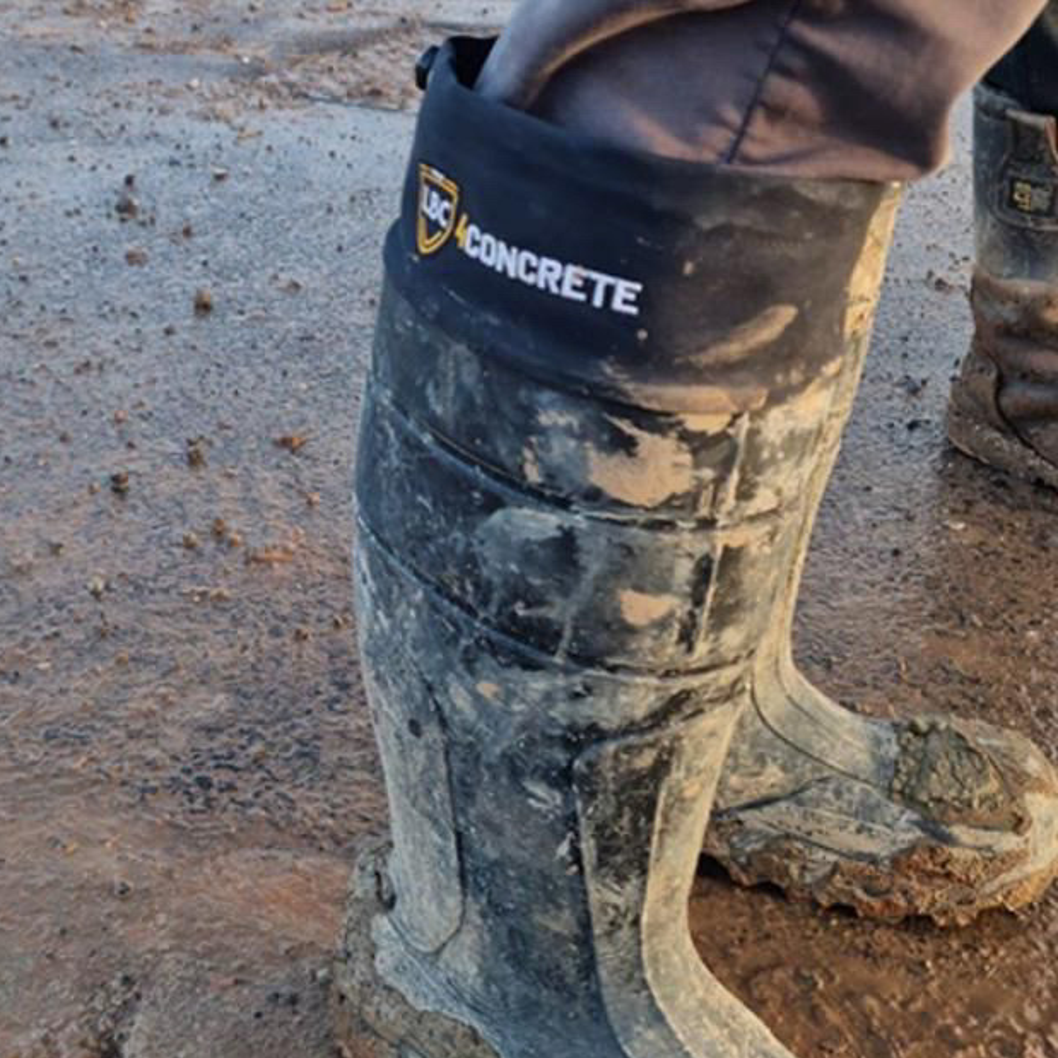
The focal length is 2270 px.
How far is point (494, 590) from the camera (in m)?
0.891
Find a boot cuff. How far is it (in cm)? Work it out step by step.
Pixel: (621, 253)
Edges: (405, 192), (841, 320)
Size in the image = sqrt((841 - 405)**2 + (320 - 192)**2) = 454 px
Actual size ~ 16.5 cm
Distance from the camera = focal length * actual size / size in the image = 2270 * 16.5 / 454 = 82.5 cm
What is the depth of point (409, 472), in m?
0.901
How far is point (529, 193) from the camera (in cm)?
81.8
